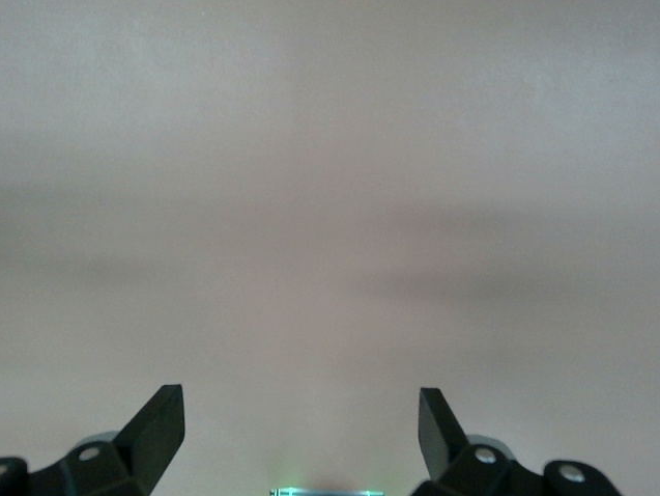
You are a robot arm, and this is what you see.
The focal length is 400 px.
**Between the surface at (x=321, y=79) and the surface at (x=254, y=349), which is nearer the lens? Use a full sentence.**
Comparing how far the surface at (x=254, y=349) and the surface at (x=321, y=79) are from the camera, the nearer is the surface at (x=321, y=79).

**What is the depth value of the surface at (x=99, y=37)? Use a full sentence.**
The depth at the surface at (x=99, y=37) is 18.6 inches.

**What is the direct line distance between the surface at (x=516, y=267) and the surface at (x=439, y=214)? Use a full sentence.**
Taking depth into account, the surface at (x=516, y=267) and the surface at (x=439, y=214) are 5.4 inches apart.

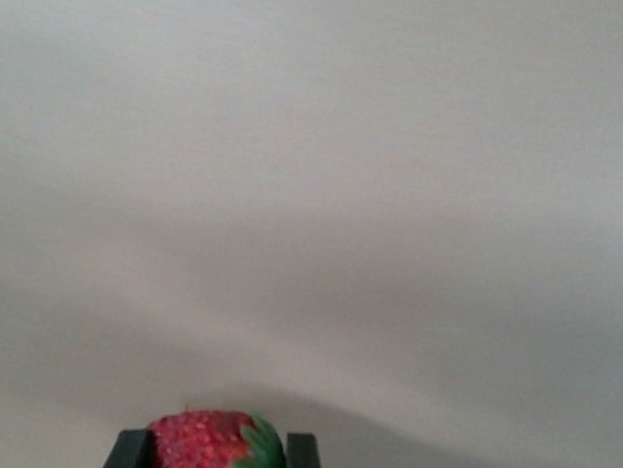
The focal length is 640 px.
**What is the depth value of the surface at (x=105, y=287)? Use a full sentence.**
The depth at the surface at (x=105, y=287) is 7.5 inches.

**What is the direct line distance between the surface at (x=0, y=447) and the surface at (x=105, y=287)? Use a full sentence.**
Taking depth into account, the surface at (x=0, y=447) and the surface at (x=105, y=287) are 2.7 inches apart.

